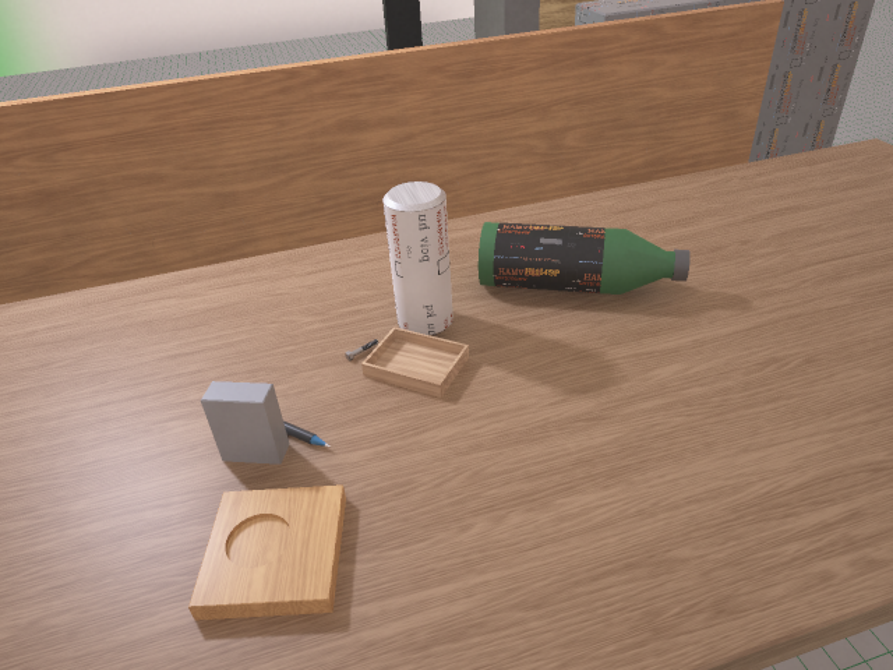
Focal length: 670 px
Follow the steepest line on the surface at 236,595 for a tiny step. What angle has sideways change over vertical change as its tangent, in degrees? 90
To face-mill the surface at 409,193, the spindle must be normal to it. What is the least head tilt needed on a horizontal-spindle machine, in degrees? 90
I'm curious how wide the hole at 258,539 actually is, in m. 0.042
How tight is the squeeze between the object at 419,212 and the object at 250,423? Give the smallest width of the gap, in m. 0.159
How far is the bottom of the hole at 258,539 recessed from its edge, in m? 0.004
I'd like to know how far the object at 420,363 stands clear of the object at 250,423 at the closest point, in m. 0.094
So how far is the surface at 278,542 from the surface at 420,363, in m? 0.207
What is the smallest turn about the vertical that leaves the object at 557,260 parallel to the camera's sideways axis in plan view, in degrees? 12
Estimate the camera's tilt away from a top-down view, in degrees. 53
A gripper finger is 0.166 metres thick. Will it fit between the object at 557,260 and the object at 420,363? Nope
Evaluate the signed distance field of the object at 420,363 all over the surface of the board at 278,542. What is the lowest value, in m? 0.121
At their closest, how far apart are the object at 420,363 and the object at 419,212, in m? 0.007
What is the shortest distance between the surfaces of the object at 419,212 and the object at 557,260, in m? 0.039
